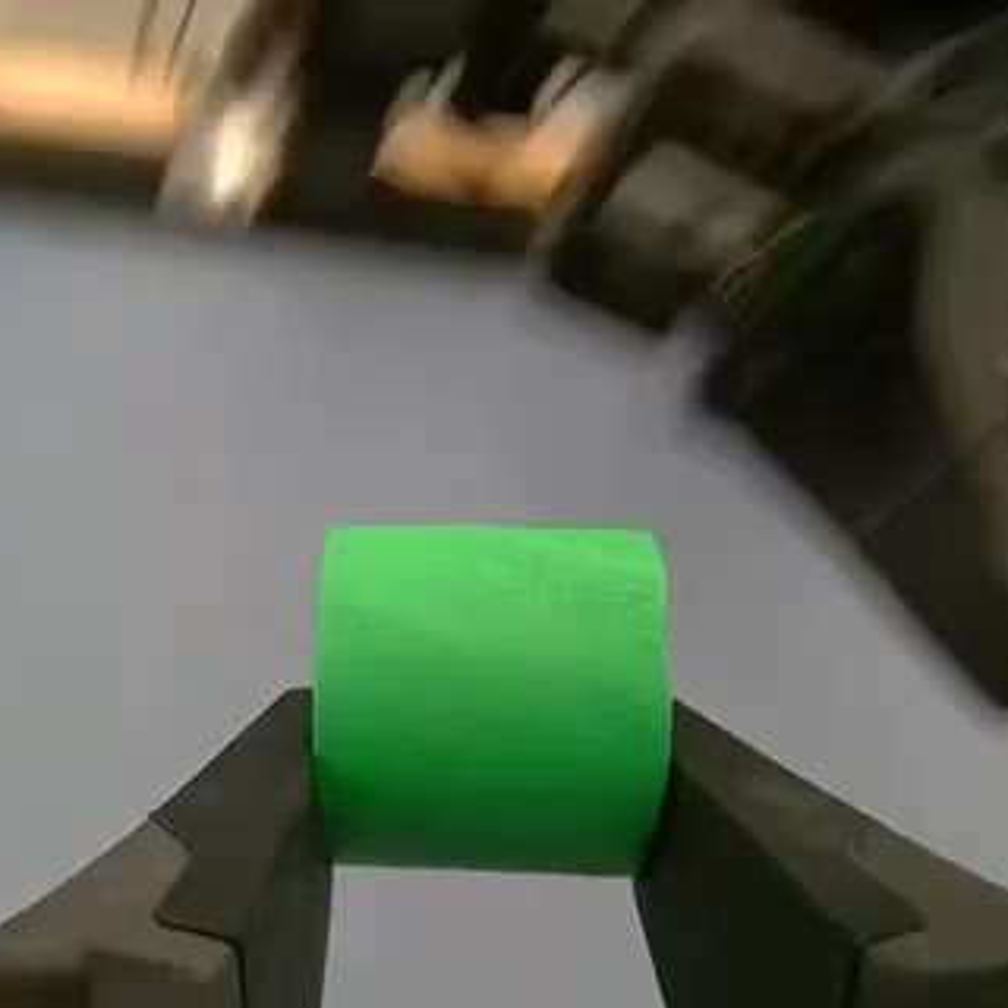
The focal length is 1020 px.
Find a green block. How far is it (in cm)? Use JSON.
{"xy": [489, 678], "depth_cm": 8.7}
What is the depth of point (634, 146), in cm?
17.4
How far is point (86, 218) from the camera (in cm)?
50.0
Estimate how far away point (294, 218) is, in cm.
52.7
